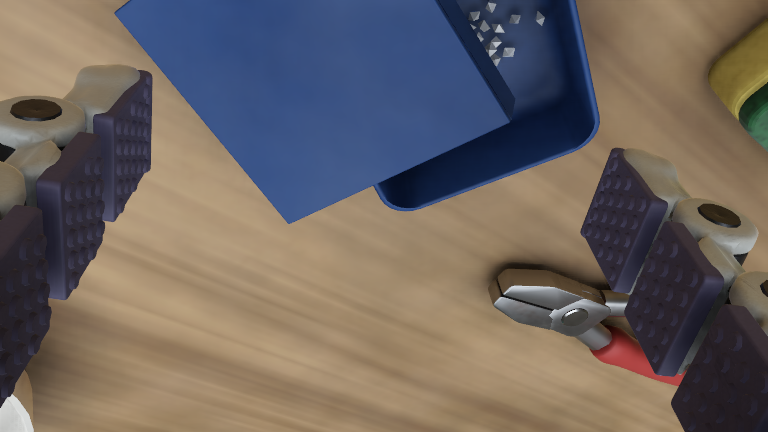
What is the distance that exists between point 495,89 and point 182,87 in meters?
0.084

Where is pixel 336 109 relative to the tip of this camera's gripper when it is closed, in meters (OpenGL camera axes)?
(-0.012, 0.020, -0.040)

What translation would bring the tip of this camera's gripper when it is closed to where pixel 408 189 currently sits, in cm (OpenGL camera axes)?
(0.8, 0.0, -8.6)

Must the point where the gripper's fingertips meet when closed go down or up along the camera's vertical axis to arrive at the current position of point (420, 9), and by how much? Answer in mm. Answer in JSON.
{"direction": "up", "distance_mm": 40}

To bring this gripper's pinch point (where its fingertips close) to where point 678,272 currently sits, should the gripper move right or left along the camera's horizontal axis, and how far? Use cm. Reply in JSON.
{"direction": "right", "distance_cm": 5.1}

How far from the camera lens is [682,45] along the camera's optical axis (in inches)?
9.21

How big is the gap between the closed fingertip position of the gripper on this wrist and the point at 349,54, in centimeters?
4.4

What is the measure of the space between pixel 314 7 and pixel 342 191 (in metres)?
0.053

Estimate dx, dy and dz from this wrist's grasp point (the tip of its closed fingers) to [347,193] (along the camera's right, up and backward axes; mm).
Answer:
(-10, -2, -55)

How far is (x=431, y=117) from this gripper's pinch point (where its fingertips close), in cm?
4.1

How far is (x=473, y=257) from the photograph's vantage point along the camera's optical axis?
0.960ft

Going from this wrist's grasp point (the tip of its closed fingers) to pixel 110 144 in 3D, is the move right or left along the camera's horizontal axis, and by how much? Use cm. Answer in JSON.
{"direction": "left", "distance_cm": 4.8}

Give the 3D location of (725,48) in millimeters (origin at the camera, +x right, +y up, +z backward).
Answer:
(112, 55, -237)

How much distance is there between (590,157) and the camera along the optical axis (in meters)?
0.263

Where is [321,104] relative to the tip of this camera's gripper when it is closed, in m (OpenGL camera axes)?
(-0.016, 0.021, -0.040)

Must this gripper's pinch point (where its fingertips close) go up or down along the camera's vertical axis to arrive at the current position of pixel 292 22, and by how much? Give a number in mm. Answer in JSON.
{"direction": "up", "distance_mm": 39}

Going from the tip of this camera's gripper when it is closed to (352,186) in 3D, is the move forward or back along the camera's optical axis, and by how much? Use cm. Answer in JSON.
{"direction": "forward", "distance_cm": 5.3}

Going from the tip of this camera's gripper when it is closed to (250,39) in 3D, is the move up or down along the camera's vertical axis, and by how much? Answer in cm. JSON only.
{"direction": "up", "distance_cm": 3.6}

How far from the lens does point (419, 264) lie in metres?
0.291

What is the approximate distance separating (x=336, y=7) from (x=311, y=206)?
0.200 ft
